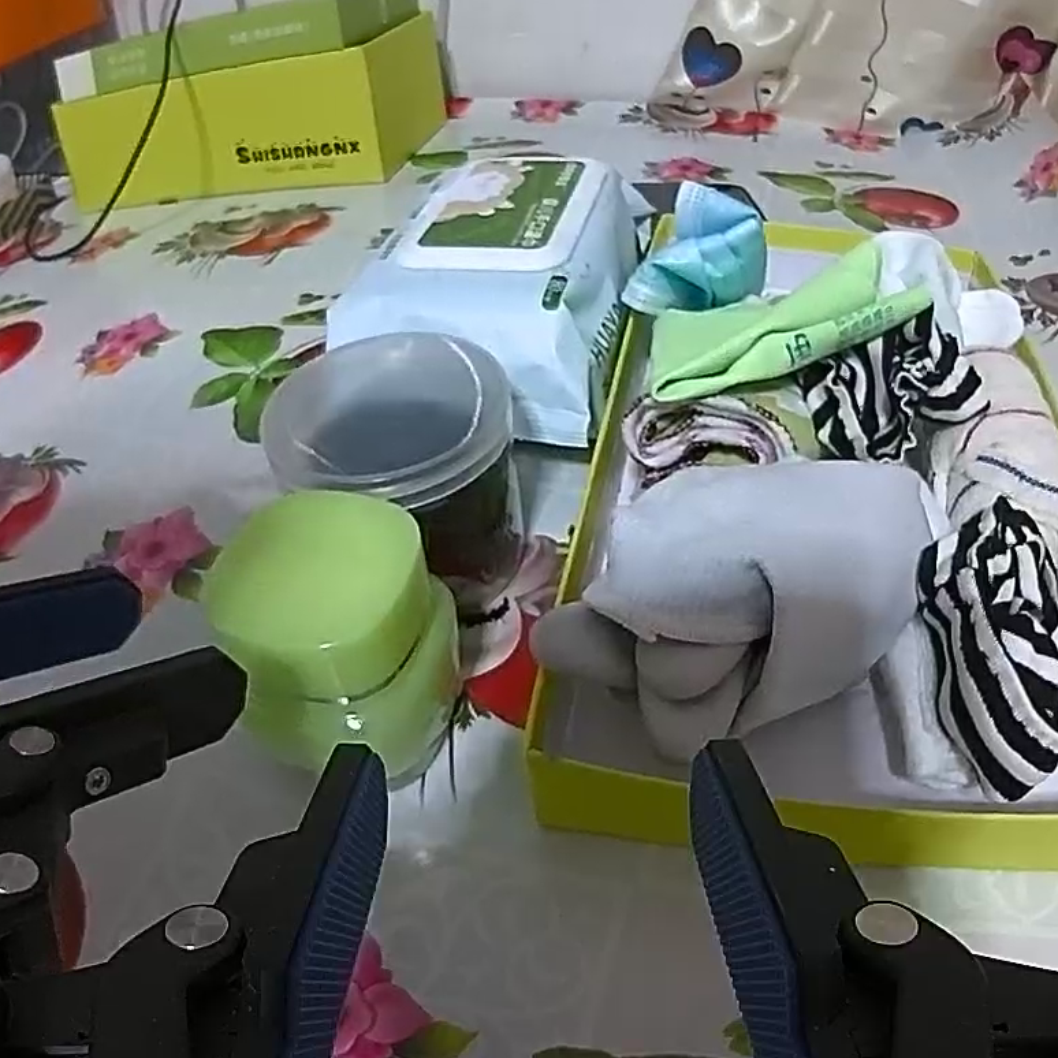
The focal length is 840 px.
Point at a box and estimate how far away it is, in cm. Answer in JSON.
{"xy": [347, 114], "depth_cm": 48.4}
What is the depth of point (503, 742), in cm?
21.7
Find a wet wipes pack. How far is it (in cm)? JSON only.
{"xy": [516, 256], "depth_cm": 27.6}
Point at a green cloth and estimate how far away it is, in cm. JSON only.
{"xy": [751, 342], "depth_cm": 22.0}
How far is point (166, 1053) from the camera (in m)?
0.06
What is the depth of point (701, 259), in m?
0.27
